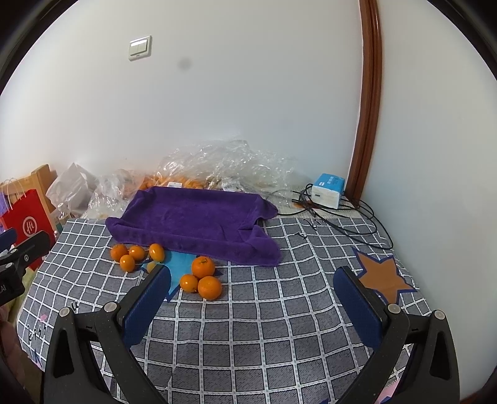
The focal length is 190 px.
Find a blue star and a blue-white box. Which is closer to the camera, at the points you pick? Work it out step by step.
Blue star: pixel (182, 264), depth ≈ 34.3 cm
Blue-white box: pixel (327, 190), depth ≈ 52.7 cm
Compare the depths: 34.3 < 52.7
Closer to the camera: blue star
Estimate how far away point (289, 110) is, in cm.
55.5
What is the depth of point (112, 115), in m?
0.51
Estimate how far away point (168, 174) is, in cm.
57.5
